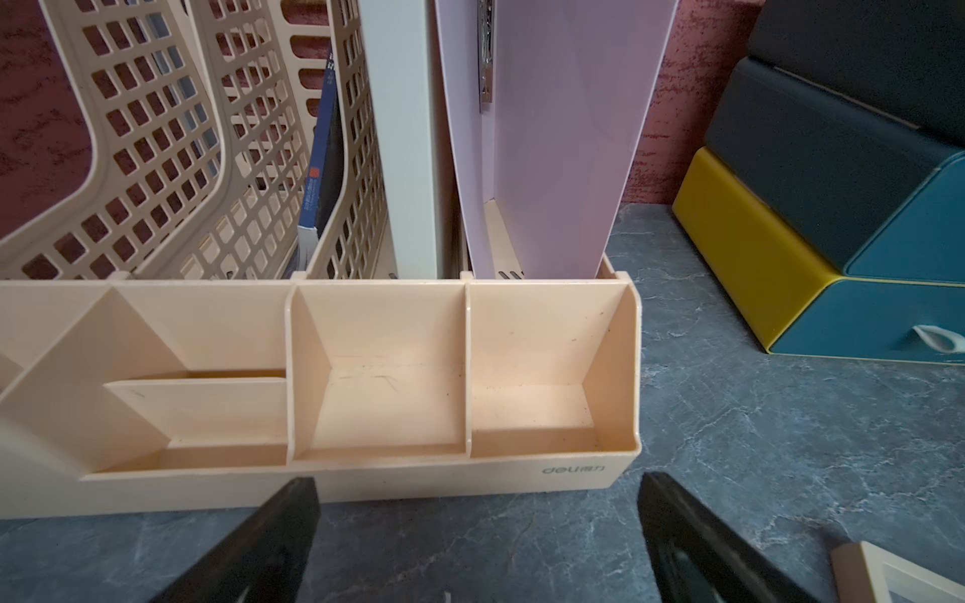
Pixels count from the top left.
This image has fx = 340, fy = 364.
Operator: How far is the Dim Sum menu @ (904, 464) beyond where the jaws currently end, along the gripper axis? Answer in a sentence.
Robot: I can't answer that: there isn't a Dim Sum menu in the photo.
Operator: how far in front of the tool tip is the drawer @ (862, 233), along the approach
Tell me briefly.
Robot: 139 millimetres along the approach axis.
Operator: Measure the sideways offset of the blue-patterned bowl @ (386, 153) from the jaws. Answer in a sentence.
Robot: This image doesn't seem to have a blue-patterned bowl in it.
